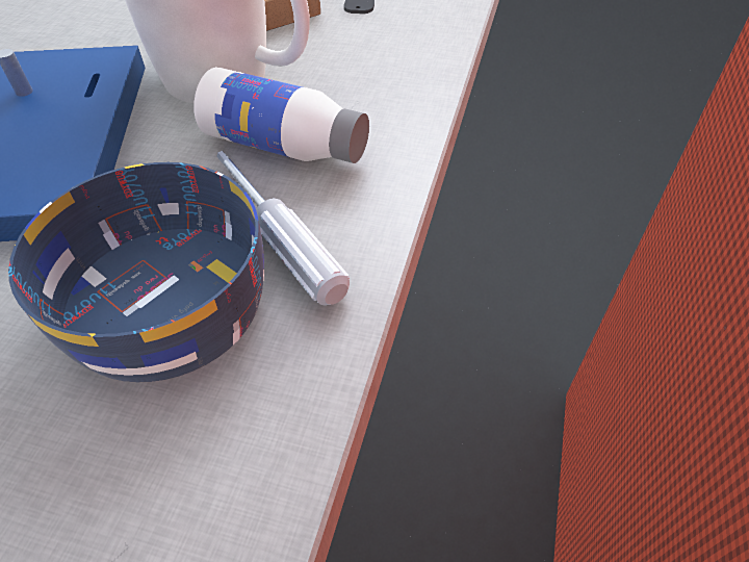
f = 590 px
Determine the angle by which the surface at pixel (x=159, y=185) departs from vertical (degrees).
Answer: 3
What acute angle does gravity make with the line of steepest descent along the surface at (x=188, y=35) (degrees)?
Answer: 3
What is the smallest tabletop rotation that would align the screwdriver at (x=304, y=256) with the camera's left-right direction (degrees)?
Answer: 56
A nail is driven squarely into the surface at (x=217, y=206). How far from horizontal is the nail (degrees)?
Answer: 7
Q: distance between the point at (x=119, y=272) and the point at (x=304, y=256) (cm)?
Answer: 10
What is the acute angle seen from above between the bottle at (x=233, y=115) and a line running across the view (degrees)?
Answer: 23
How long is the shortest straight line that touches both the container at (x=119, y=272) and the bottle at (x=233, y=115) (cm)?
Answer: 6
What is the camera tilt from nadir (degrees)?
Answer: 40
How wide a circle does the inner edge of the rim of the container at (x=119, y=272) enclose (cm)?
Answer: 11
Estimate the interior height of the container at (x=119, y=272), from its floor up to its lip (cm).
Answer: 4
